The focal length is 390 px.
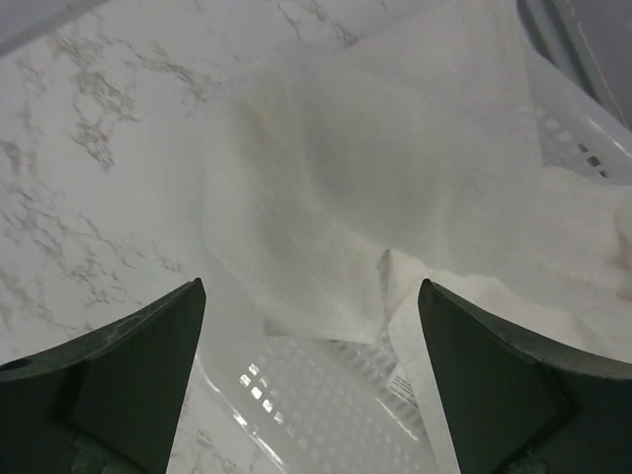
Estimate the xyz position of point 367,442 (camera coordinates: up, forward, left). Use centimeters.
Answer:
(-17.2, 32.2, -4.5)

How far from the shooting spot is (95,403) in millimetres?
79

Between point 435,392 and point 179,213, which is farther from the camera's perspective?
point 179,213

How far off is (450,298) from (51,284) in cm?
36.4

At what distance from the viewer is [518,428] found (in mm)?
80

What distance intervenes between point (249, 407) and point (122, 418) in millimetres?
263

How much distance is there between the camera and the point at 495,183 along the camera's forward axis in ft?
0.575

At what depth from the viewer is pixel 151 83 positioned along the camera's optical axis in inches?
13.29

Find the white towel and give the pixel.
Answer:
(375, 168)

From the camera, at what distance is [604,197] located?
186 millimetres

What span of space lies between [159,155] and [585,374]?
1.121ft

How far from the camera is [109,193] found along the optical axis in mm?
343

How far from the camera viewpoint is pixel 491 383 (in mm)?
93

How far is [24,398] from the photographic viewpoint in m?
0.060

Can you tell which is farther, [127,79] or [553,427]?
[127,79]

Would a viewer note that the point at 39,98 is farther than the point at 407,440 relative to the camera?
Yes

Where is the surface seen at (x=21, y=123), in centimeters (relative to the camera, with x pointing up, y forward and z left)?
(10.5, 35.1, 26.9)

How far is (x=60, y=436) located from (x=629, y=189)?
239 millimetres

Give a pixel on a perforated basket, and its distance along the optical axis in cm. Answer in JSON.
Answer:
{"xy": [316, 405], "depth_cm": 32.6}
